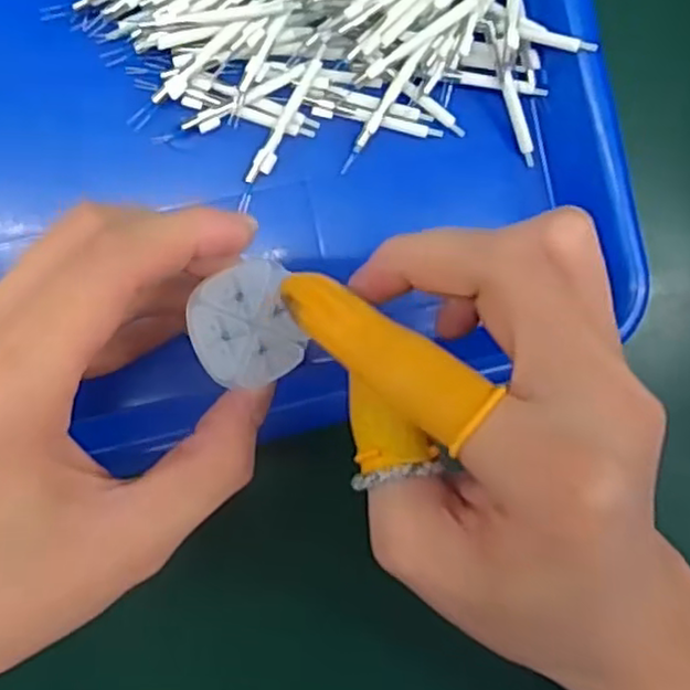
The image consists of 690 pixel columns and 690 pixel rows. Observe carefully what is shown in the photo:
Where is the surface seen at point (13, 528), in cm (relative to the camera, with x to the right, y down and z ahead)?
(-8.1, 4.4, 17.3)

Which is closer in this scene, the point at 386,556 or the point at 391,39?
the point at 386,556

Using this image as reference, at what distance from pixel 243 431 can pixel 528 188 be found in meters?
0.181

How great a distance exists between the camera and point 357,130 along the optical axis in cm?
29.6

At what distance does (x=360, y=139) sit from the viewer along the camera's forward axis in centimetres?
29.3

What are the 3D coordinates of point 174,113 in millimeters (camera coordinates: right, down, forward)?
(-67, -92, 278)

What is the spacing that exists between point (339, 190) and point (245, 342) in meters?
0.113

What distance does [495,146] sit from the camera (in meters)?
0.315

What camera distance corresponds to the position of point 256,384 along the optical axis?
0.215 m

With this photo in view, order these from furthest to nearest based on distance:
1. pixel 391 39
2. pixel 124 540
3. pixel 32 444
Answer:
pixel 391 39 → pixel 124 540 → pixel 32 444

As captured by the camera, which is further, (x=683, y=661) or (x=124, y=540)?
(x=683, y=661)

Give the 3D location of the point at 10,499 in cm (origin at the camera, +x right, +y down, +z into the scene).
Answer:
(-8.0, 3.7, 16.9)

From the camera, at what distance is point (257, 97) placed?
11.12 inches

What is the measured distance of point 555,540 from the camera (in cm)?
18.0

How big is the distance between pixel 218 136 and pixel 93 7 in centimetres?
6.8

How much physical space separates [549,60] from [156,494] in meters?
0.237

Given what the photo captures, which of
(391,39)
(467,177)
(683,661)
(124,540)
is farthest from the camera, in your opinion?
(467,177)

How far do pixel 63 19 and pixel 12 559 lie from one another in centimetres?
19.9

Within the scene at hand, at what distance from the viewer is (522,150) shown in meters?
0.315

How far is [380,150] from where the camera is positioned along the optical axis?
0.988 ft

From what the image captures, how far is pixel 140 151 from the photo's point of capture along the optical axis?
27.8 centimetres

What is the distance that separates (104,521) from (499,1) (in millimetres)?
243

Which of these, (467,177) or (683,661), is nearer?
(683,661)
